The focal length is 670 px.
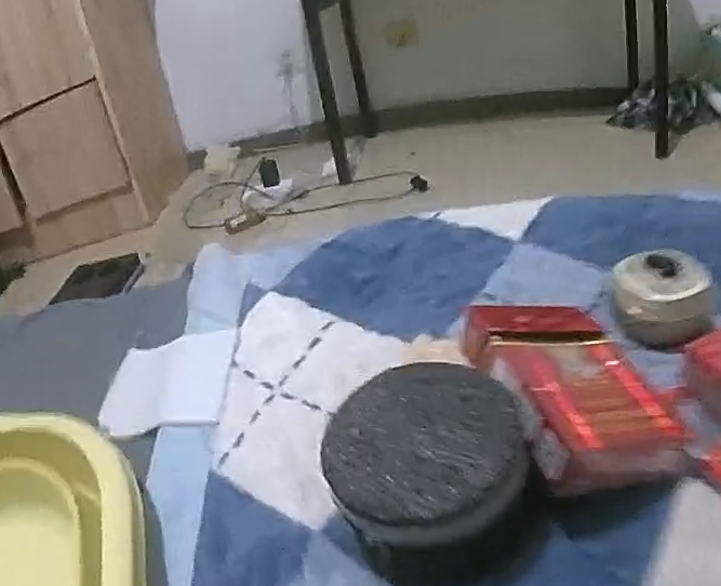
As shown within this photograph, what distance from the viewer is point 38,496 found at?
0.296 m

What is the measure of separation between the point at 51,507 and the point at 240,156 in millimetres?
1997

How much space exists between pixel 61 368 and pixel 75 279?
1.350 meters

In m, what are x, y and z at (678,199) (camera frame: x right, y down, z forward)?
(0.200, -0.068, 0.398)

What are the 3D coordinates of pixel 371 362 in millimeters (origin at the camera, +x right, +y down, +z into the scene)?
(5, 34, 328)

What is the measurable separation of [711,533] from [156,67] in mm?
2179

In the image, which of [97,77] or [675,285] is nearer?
[675,285]

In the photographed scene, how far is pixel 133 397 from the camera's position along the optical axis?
355mm

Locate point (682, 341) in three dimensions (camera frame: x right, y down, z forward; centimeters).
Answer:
(14.8, 1.8, 28.5)

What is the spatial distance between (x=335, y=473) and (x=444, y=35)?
202.5cm

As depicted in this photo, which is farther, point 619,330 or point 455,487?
point 619,330

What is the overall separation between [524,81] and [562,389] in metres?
2.029

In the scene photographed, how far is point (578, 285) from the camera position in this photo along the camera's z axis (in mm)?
340

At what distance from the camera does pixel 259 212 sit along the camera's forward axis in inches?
69.64

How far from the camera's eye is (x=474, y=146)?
192.0 centimetres

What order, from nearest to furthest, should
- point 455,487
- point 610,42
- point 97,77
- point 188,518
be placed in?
1. point 455,487
2. point 188,518
3. point 97,77
4. point 610,42

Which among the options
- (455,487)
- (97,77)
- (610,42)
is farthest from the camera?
(610,42)

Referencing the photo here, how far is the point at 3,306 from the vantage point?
1.784 metres

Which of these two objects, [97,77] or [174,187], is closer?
[97,77]

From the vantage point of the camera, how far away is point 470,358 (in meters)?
0.281

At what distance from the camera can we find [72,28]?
1.624m

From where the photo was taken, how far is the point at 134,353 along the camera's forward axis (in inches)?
15.32

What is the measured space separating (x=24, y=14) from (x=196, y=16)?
0.600 meters
